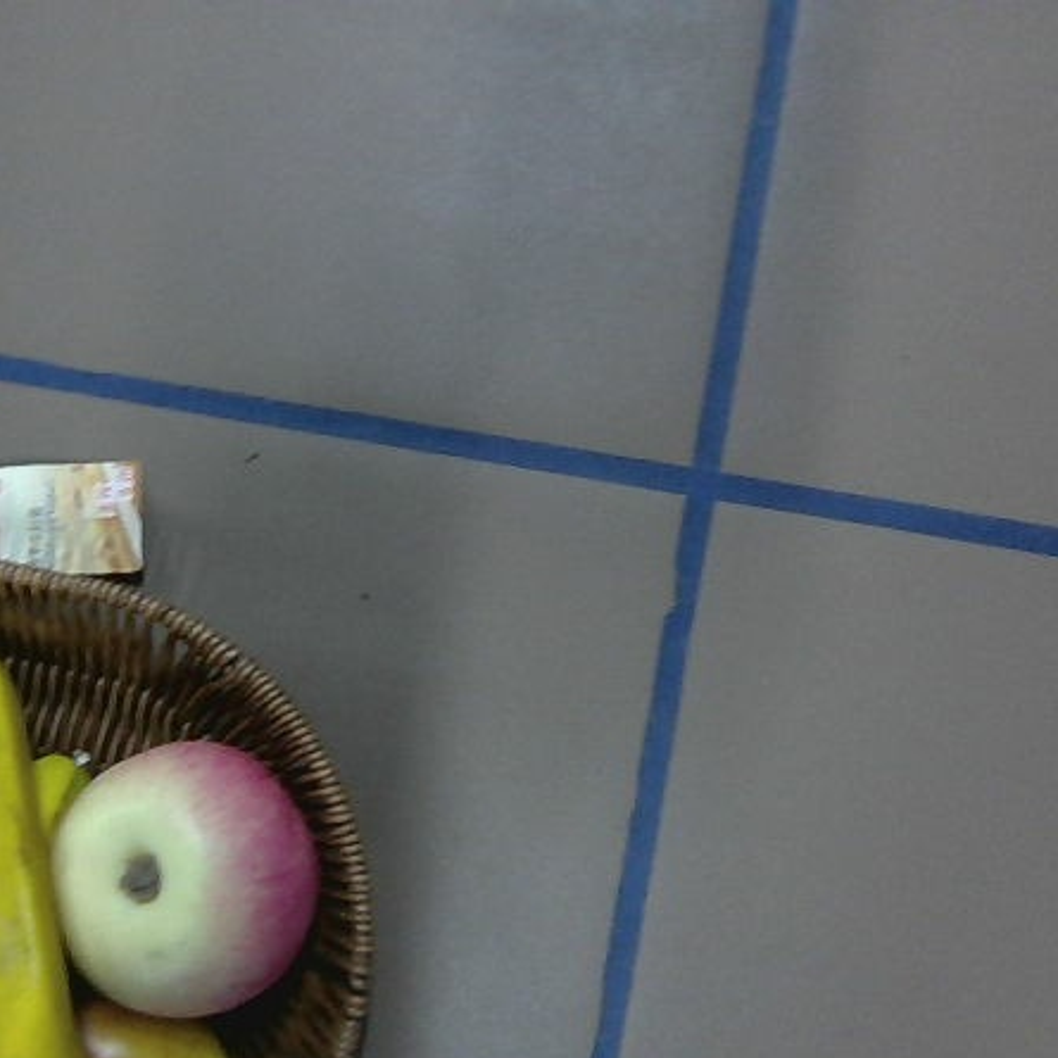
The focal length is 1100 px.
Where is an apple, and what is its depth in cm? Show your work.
Location: (184, 866)
Edge pixels: (161, 748), (213, 1011)
Span in the image = √((213 - 161)² + (1011 - 748)²) = 268 px
True span ≈ 7.7 cm
Depth = focal length · true span / span in the image = 1100 · 7.7 / 268 = 31.6 cm
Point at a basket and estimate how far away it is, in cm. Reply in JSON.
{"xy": [122, 676], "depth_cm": 38.4}
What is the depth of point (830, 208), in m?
0.38
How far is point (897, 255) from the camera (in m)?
0.38
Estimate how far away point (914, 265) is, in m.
0.38
